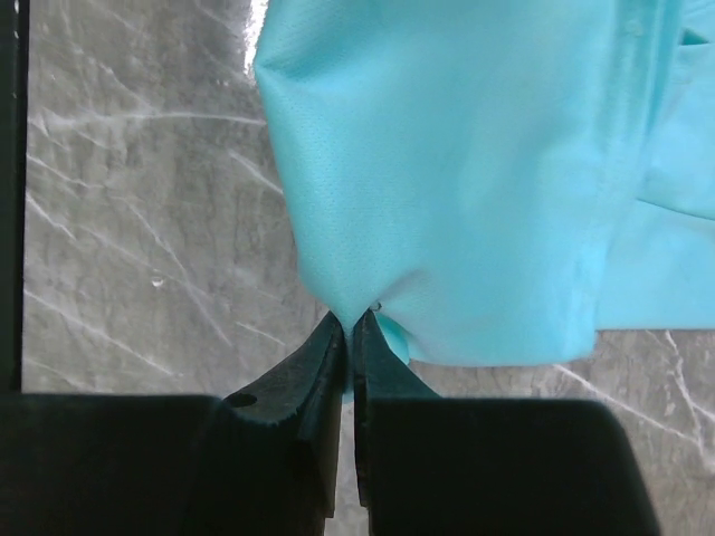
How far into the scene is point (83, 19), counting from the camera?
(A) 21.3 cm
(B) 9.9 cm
(A)
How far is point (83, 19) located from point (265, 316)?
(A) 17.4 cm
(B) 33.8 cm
(A)
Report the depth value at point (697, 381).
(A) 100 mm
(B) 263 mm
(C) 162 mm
(B)
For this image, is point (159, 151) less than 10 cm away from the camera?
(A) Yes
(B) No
(B)
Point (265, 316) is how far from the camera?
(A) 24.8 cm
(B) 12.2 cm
(A)
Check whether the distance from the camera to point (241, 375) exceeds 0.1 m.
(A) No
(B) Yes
(B)
